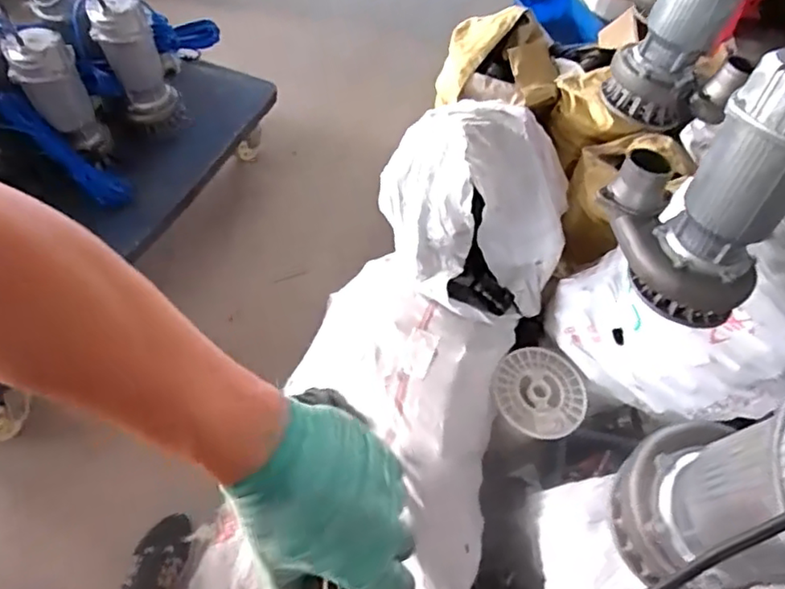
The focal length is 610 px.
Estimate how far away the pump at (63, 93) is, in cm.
152.8
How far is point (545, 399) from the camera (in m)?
1.322
